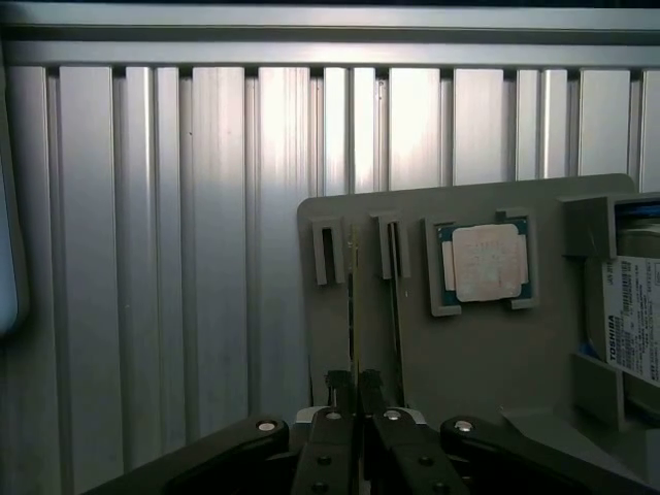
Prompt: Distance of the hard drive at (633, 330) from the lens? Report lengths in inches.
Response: approx. 8.0 inches

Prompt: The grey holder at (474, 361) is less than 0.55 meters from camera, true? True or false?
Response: true

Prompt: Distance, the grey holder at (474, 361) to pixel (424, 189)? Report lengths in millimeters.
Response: approx. 108 millimeters

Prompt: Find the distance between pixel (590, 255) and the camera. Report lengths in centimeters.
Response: approx. 22.3 centimeters

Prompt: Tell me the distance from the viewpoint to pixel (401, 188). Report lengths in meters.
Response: approx. 0.247 meters

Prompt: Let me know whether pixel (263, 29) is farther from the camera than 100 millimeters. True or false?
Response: true

